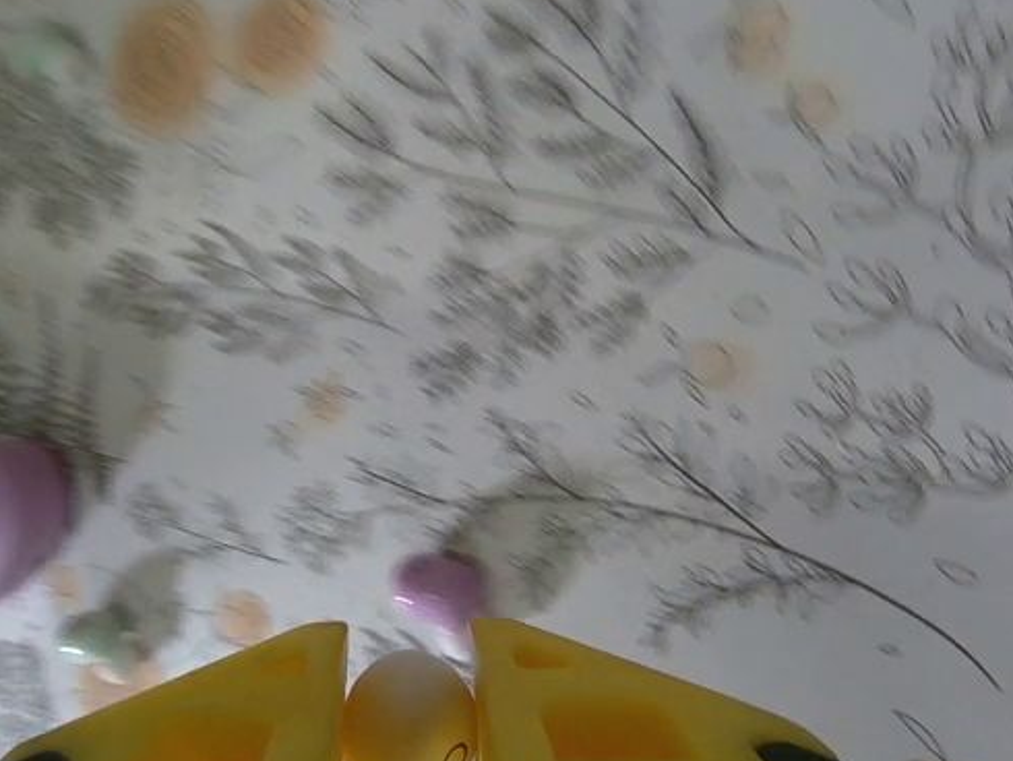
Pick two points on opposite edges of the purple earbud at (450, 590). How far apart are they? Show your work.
Physical size ≈ 2.0 cm
Endpoints: (424, 621), (475, 561)
Size in pixels = √((475 - 424)² + (621 - 561)²) = 79 px
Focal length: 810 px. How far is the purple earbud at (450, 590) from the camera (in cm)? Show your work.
Depth = focal length × physical size / size in pixels = 810 × 2.0 / 79 = 20.5 cm
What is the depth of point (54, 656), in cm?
26.8
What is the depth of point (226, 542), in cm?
23.1
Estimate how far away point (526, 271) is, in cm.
18.7
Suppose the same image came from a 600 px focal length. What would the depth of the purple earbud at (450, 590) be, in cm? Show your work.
Depth = focal length × physical size / size in pixels = 600 × 2.0 / 79 = 15.2 cm
